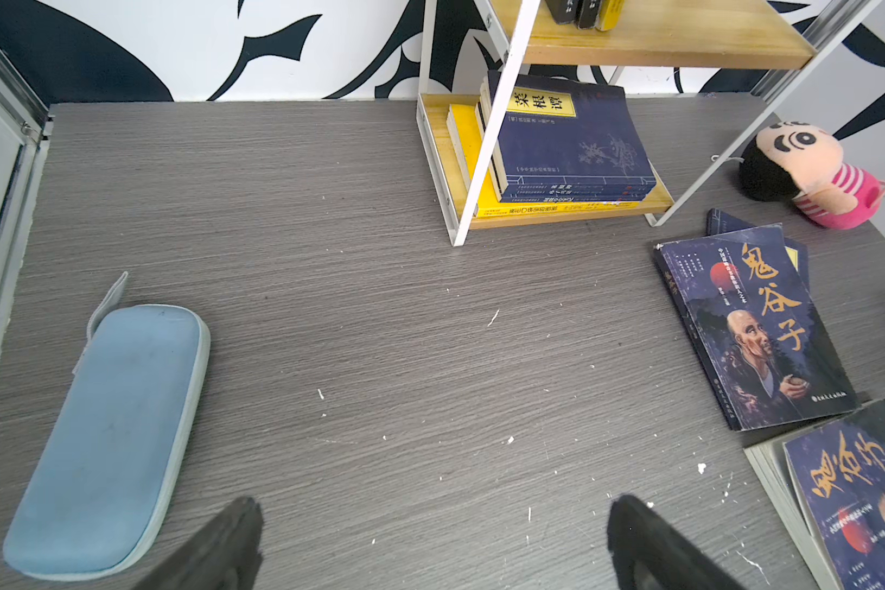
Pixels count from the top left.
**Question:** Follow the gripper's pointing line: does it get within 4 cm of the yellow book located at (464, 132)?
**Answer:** No

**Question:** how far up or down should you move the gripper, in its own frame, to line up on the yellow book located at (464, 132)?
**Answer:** 7 cm up

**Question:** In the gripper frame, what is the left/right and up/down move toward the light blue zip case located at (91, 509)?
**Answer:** 22 cm left; 12 cm down

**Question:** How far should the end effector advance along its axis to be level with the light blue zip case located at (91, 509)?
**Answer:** 10 cm

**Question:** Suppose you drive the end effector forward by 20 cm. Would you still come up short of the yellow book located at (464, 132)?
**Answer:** Yes

